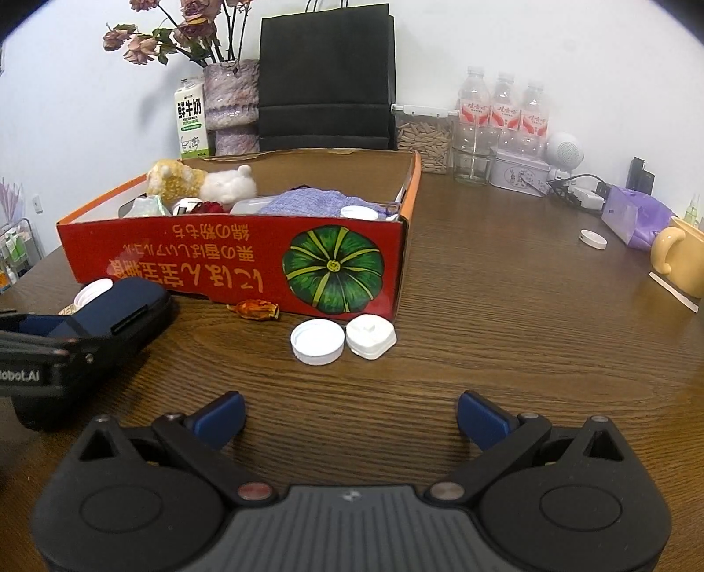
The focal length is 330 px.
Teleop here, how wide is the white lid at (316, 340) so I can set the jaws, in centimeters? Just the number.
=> 3.1
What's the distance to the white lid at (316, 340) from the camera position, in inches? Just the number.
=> 7.3
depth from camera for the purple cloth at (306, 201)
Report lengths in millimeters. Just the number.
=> 260
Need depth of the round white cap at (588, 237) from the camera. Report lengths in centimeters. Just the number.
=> 33.6
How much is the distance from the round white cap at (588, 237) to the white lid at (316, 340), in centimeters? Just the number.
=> 37.7
